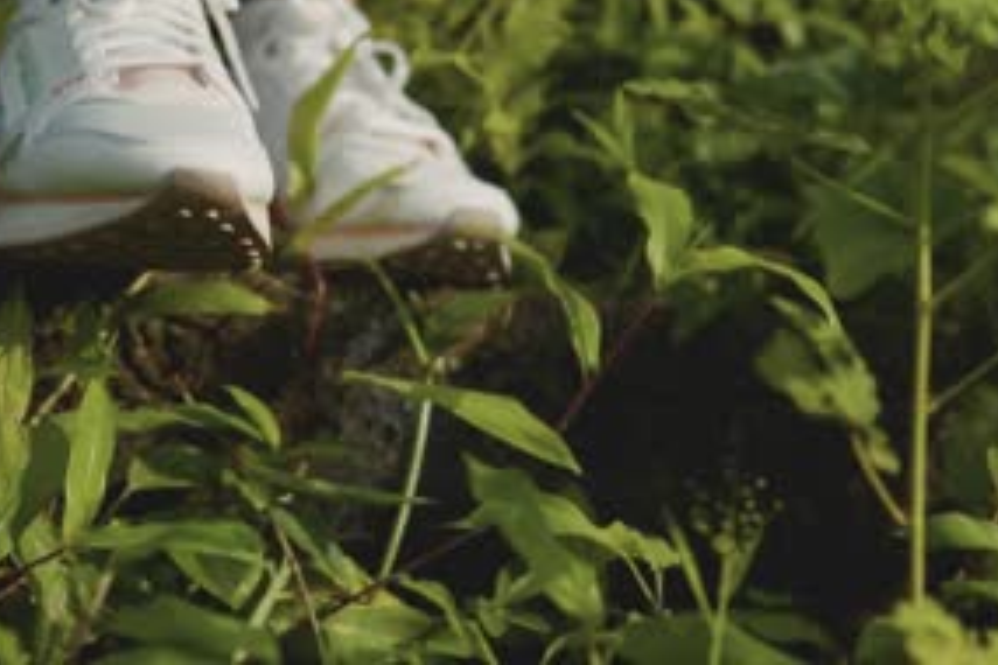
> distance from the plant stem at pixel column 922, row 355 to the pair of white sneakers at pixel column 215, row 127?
0.280 m.
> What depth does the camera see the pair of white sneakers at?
1.072 m.
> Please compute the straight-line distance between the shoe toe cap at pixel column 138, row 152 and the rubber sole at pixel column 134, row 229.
0.029 m.
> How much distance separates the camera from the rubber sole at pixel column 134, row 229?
1.065 m.
